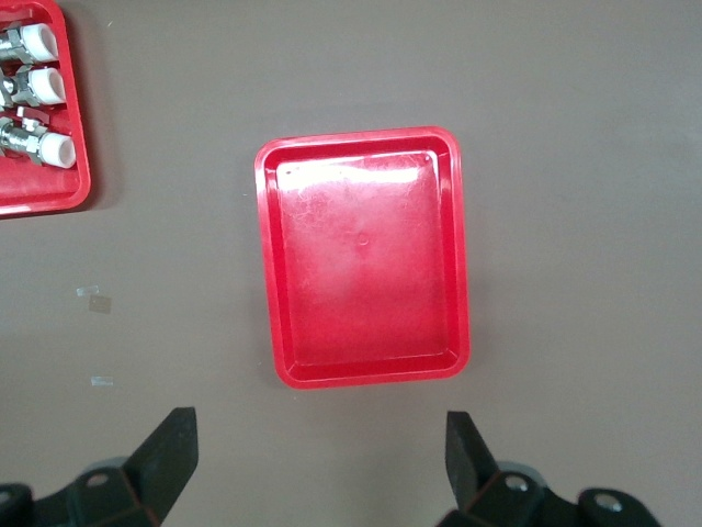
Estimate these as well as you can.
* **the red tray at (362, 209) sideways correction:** 2.7cm to the right
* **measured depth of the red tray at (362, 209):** 57.4cm
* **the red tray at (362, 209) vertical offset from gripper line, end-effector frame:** 8.7cm up
